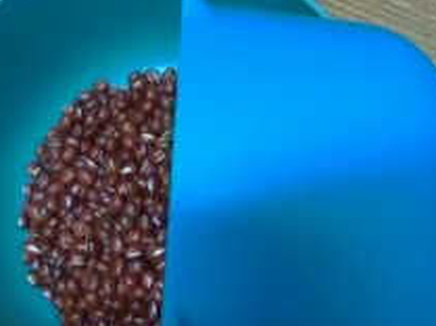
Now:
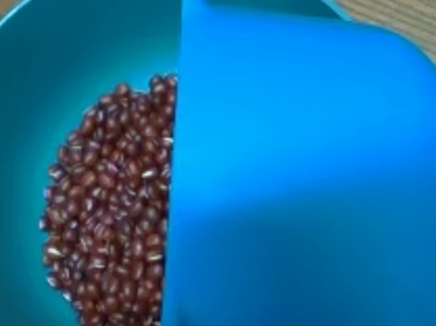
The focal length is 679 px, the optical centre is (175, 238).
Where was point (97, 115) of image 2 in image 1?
[75, 112]
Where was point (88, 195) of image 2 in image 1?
[67, 192]
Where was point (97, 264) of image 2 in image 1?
[76, 261]
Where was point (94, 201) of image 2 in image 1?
[73, 198]
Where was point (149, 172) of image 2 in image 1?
[127, 168]
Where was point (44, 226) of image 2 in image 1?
[24, 224]
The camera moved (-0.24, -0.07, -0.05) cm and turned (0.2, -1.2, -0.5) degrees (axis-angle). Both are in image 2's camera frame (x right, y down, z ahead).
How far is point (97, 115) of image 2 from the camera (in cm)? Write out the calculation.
Match in image 1: (75, 112)
Lens distortion: small
With the camera's turn undone = (75, 112) rotated by (-0.2, 1.2, 0.5) degrees = (91, 114)
Parallax in x = 91 - 97 = -6 px, too small to triangulate
Depth ≈ 28.6 cm
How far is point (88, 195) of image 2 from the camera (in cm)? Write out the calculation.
Match in image 1: (67, 192)
Lens distortion: small
With the camera's turn undone = (67, 192) rotated by (-0.2, 1.2, 0.5) degrees = (82, 194)
Parallax in x = 82 - 88 = -6 px, too small to triangulate
Depth ≈ 27.5 cm
